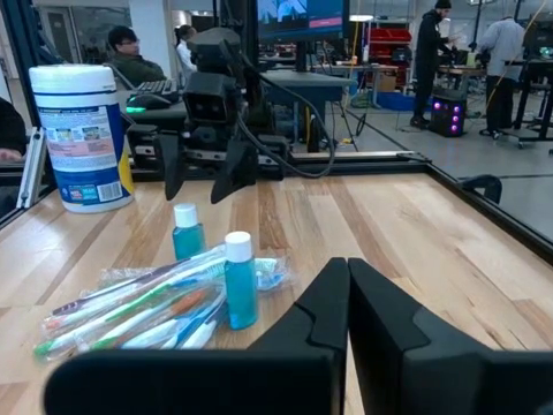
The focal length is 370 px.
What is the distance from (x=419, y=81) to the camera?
4631 millimetres

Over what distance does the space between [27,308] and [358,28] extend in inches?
213.38

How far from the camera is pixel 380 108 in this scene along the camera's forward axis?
5649 millimetres

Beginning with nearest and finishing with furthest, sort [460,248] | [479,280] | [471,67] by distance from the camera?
[479,280]
[460,248]
[471,67]

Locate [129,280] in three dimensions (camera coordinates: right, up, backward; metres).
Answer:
(-0.147, -0.074, -0.392)

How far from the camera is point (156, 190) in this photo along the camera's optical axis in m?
0.707

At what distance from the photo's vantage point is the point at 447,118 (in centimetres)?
483.5

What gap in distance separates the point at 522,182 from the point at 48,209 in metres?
3.960

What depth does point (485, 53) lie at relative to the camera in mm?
4300

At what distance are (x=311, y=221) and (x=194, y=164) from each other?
19.9 centimetres

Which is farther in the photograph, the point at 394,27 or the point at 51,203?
the point at 394,27

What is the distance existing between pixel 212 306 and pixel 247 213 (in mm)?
258

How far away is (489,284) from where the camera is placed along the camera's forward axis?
40.9 cm

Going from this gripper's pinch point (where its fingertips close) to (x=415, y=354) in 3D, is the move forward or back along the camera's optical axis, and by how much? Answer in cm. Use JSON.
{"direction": "back", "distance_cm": 5.3}

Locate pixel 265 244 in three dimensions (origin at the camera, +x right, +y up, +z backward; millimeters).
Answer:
(-13, -51, -509)

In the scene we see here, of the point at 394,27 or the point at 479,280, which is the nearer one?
the point at 479,280

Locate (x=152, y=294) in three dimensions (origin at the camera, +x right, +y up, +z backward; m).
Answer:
(-0.114, -0.081, -0.360)

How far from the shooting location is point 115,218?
597mm

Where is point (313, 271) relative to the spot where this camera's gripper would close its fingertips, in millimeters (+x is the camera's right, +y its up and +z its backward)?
(25, -58, -340)

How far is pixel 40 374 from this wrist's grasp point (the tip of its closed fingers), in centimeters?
32.0

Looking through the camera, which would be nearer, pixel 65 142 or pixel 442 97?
pixel 65 142

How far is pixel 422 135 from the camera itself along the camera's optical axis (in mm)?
5001

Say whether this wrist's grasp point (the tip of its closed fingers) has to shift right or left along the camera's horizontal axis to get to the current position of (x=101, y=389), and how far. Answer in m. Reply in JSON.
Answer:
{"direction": "left", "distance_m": 0.038}

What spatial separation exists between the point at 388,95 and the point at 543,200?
2824 millimetres

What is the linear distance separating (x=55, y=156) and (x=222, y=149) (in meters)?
0.296

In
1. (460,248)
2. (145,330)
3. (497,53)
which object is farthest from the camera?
(497,53)

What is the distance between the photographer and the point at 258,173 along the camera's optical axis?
0.741m
